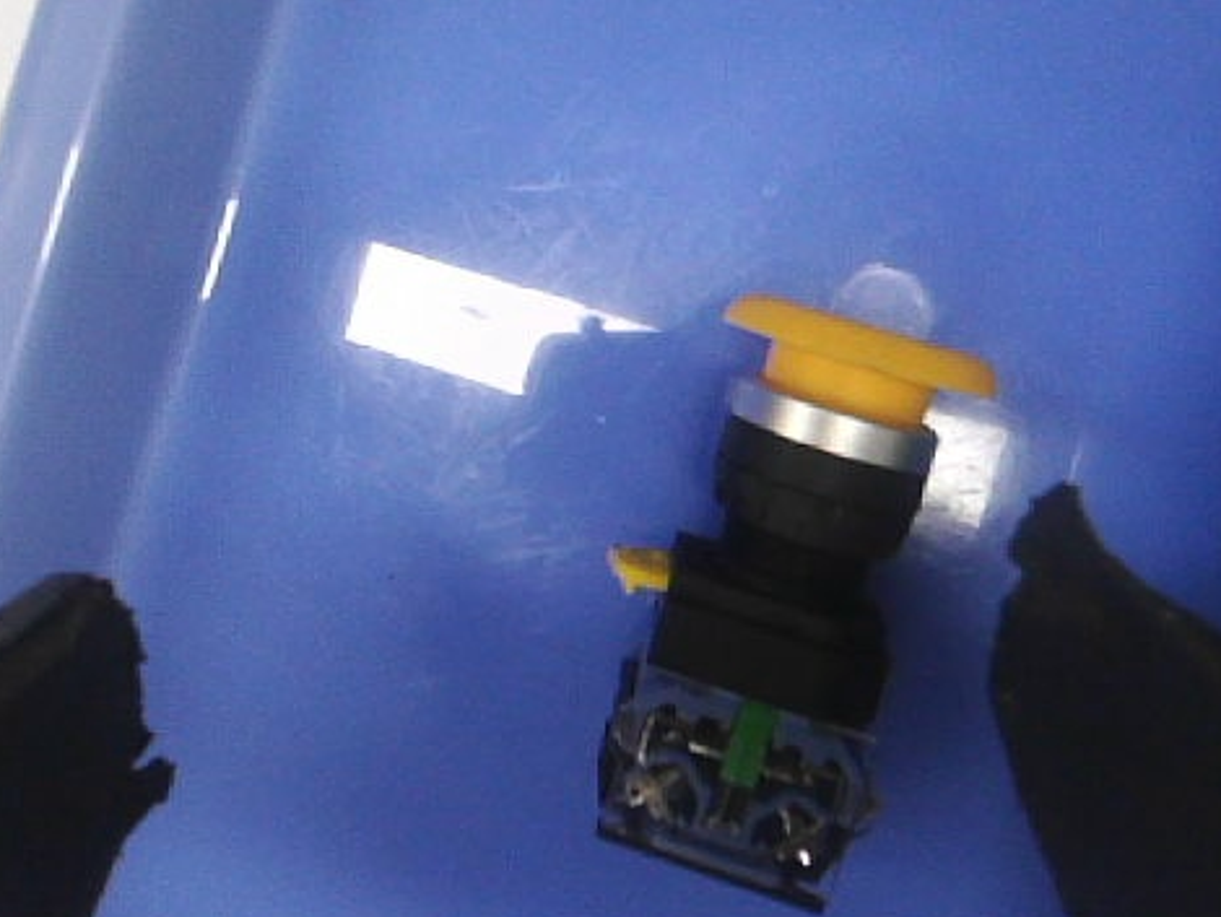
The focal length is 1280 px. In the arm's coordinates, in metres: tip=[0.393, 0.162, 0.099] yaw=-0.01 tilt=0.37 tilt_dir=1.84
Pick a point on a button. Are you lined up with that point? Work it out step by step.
Button: at (785, 570)
Spot straight below the gripper: (605, 575)
Offset right in the image ≈ 0.025 m
Offset up in the image ≈ 0.006 m
Image right, in the arm's axes = (cos(yaw), sin(yaw)) = (cos(-0.01), sin(-0.01)) = (1.000, -0.010)
Image up, in the arm's axes = (-sin(yaw), cos(yaw)) = (0.010, 1.000)
Move = offset right × image right + offset up × image up = 0.025 × (1.000, -0.010) + 0.006 × (0.010, 1.000) = (0.025, 0.006) m
Goal = tip + move = (0.393, 0.162) + (0.025, 0.006) = (0.418, 0.168) m
Length of the move = √(0.025² + 0.006²) = 0.026 m
Lined up (within 0.02 m)? 0.026 ≥ 0.02, so no
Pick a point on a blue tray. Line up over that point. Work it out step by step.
Blue tray: at (515, 102)
Spot straight below the gripper: (605, 575)
Offset right in the image ≈ -0.017 m
Offset up in the image ≈ 0.073 m
Image right, in the arm's axes = (cos(yaw), sin(yaw)) = (cos(-0.01), sin(-0.01)) = (1.000, -0.010)
Image up, in the arm's axes = (-sin(yaw), cos(yaw)) = (0.010, 1.000)
Move = offset right × image right + offset up × image up = -0.017 × (1.000, -0.010) + 0.073 × (0.010, 1.000) = (-0.016, 0.073) m
Goal = tip + move = (0.393, 0.162) + (-0.016, 0.073) = (0.377, 0.235) m
Length of the move = √((-0.016)² + 0.073²) = 0.075 m
Already lined up (within 0.02 m)? 0.075 ≥ 0.02, so no
